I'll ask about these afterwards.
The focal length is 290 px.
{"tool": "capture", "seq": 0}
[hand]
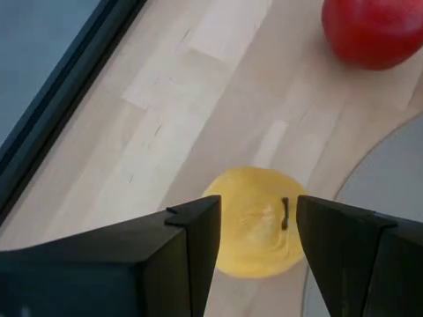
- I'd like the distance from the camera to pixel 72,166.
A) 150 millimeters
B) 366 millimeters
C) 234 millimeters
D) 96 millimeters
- C
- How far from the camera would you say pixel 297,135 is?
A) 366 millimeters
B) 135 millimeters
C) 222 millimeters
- C
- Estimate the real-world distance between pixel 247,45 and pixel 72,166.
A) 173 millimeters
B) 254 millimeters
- A
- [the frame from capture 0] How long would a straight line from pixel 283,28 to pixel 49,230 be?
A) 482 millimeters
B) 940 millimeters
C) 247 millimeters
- C
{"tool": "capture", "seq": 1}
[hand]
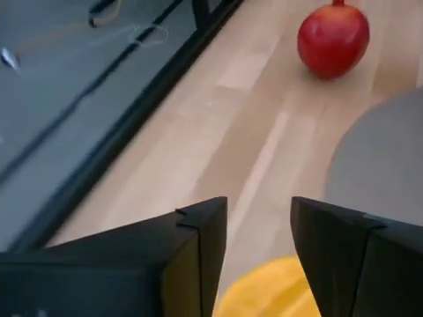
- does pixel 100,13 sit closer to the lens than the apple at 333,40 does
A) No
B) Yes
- A
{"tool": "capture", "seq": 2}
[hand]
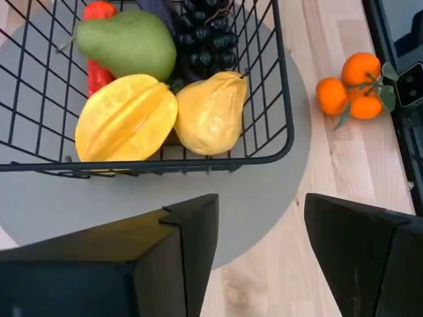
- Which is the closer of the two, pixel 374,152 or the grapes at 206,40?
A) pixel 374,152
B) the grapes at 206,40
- B
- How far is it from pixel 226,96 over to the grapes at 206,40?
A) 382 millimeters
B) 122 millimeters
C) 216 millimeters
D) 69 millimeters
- D
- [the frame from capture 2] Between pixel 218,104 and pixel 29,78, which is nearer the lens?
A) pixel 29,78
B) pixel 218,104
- B
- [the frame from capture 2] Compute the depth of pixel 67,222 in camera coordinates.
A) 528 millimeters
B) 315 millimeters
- B
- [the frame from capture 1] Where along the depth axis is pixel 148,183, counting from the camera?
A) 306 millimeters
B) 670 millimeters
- A
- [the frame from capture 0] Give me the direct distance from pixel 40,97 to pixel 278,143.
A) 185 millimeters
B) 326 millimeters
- A
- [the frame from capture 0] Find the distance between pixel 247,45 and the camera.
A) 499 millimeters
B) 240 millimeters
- B
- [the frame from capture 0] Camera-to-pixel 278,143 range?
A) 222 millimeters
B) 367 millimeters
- A
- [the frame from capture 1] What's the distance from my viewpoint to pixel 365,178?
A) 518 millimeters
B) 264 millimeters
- B
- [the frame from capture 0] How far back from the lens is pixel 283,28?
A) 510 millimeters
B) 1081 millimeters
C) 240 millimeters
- C
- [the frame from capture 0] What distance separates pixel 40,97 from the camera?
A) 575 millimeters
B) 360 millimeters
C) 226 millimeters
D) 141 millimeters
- C
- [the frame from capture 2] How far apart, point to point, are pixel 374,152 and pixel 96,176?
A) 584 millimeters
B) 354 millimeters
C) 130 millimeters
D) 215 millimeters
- B
